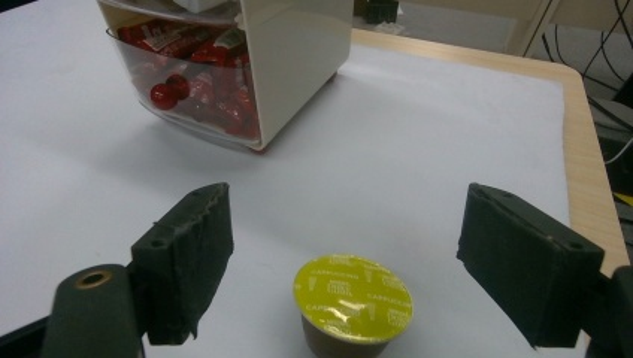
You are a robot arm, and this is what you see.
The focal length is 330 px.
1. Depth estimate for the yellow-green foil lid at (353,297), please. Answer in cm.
13.9 centimetres
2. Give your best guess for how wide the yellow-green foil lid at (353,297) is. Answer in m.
0.051 metres
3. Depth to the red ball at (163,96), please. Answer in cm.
20.9 centimetres
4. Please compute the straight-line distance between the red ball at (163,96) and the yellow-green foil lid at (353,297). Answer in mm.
170 millimetres
